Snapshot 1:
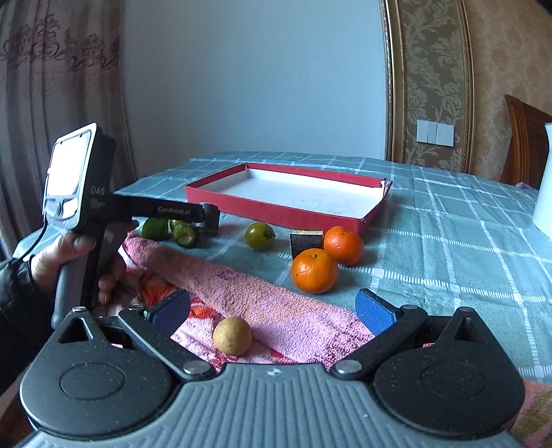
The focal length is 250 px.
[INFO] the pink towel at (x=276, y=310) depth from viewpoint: 20.2 centimetres
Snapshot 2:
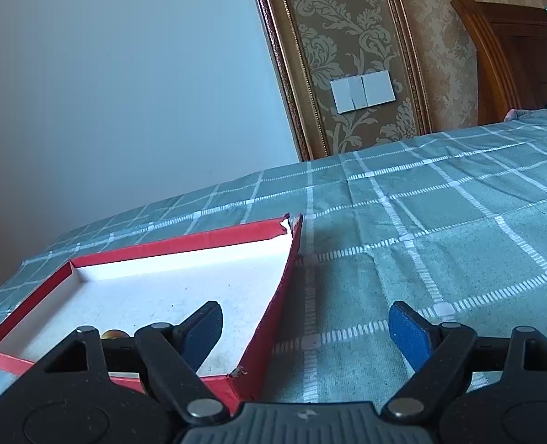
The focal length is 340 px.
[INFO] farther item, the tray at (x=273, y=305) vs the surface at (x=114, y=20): the surface at (x=114, y=20)
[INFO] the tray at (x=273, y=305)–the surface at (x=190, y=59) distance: 79.1 centimetres
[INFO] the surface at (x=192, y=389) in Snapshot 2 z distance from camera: 6.4 centimetres
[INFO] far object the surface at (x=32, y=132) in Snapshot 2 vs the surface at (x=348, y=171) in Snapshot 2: the surface at (x=32, y=132) in Snapshot 2
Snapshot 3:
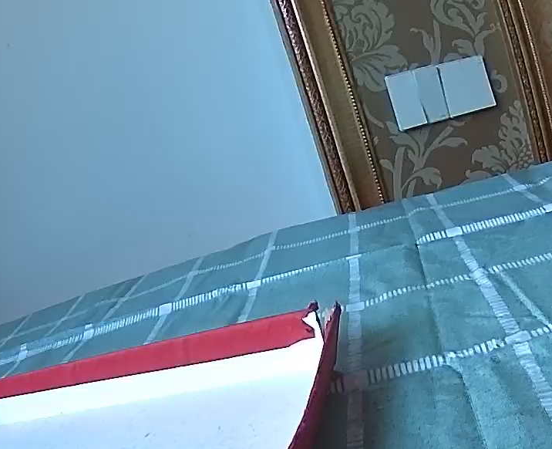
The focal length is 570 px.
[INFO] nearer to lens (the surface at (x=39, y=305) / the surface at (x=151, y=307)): the surface at (x=151, y=307)
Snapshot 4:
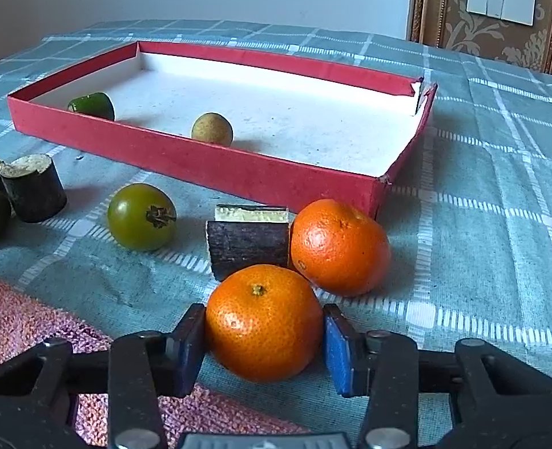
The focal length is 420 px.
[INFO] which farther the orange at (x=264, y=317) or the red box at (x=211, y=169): the red box
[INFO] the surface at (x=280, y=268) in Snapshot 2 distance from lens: 29.9 centimetres
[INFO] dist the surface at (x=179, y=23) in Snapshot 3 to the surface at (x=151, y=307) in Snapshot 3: 50.1 centimetres
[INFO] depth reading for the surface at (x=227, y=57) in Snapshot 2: 80.8 centimetres
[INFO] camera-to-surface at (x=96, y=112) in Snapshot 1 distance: 91.6 centimetres
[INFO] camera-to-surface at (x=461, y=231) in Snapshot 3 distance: 47.1 centimetres
